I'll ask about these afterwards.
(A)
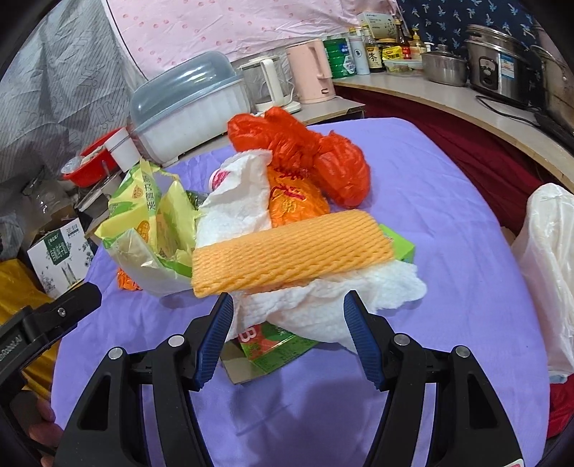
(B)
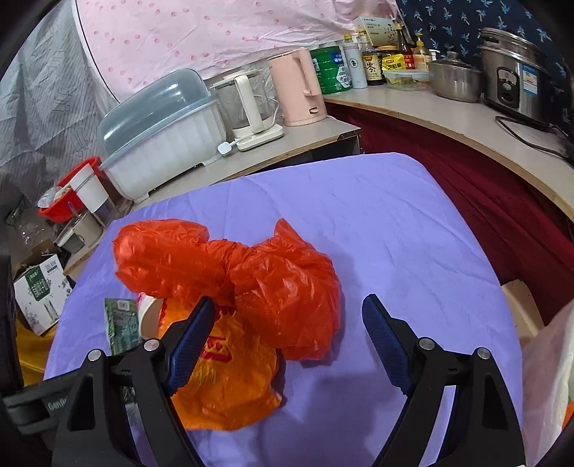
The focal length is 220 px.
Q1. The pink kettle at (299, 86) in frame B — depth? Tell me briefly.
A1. Somewhere near 21.0 inches.

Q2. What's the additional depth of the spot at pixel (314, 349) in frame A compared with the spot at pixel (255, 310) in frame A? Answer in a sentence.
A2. The gap is 1.2 inches.

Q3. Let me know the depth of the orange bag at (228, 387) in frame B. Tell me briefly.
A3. About 4.2 inches from the camera.

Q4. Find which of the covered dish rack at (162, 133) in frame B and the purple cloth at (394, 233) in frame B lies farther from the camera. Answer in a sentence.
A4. The covered dish rack is the farther one.

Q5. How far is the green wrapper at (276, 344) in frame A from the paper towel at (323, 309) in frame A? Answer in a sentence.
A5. It comes to 1.5 inches.

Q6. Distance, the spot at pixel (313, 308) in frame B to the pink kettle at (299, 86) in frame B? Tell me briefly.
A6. ~25.2 inches

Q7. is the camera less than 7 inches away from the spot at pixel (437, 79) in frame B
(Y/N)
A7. N

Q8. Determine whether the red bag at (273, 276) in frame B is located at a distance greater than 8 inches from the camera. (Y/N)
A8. N

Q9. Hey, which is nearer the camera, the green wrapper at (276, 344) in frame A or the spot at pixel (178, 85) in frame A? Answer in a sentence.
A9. The green wrapper at (276, 344) in frame A is closest.

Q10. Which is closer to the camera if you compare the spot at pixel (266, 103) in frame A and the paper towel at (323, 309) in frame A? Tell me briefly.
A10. Looks like the paper towel at (323, 309) in frame A.

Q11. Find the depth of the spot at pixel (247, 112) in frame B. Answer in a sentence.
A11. I'd say 20.0 inches.

